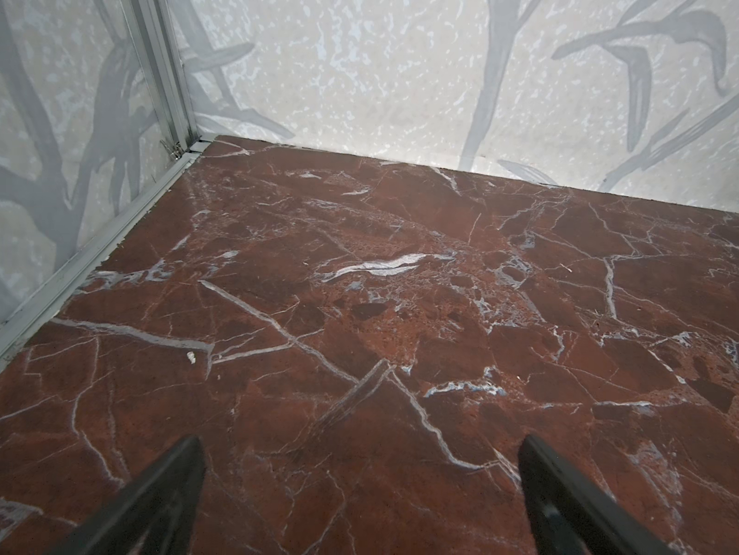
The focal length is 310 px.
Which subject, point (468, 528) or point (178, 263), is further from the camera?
point (178, 263)

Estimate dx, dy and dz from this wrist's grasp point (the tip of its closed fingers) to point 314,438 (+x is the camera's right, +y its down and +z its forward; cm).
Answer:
(-2.8, 3.3, 7.9)

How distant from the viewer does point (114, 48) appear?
316mm

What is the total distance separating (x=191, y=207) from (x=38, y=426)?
189 millimetres

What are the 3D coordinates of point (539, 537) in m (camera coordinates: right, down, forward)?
(0.046, 0.065, 0.084)

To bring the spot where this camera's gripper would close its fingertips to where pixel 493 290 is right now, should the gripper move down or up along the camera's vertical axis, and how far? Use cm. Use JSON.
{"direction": "up", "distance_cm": 4.0}

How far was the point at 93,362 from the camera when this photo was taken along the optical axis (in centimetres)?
18.6

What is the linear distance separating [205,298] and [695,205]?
653mm

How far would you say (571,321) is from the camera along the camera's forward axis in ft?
0.842

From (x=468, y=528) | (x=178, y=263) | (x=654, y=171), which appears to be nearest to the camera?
(x=468, y=528)

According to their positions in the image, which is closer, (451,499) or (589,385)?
(451,499)

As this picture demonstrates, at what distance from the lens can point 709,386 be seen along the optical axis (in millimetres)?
231

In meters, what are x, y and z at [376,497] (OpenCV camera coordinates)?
(0.003, 0.104, 0.158)

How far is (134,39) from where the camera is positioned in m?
0.335

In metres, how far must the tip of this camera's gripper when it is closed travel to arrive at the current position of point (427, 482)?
0.093

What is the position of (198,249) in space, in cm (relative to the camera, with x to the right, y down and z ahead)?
(-14.4, -2.2, 25.9)

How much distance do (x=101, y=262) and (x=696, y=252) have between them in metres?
0.579

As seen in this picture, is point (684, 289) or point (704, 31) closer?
point (684, 289)

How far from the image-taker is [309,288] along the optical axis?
0.804 feet

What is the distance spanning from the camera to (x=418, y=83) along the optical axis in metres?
0.382

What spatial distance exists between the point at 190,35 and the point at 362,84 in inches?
8.04

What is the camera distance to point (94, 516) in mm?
64

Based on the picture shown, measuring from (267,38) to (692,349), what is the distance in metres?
0.500

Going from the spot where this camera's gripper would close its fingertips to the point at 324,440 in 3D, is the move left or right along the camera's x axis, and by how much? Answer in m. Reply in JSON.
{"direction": "left", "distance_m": 0.023}

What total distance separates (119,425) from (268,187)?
0.235 metres

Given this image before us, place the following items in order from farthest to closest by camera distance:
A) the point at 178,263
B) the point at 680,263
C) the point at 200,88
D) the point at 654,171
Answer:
the point at 654,171 > the point at 200,88 > the point at 680,263 > the point at 178,263

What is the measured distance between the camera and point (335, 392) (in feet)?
0.631
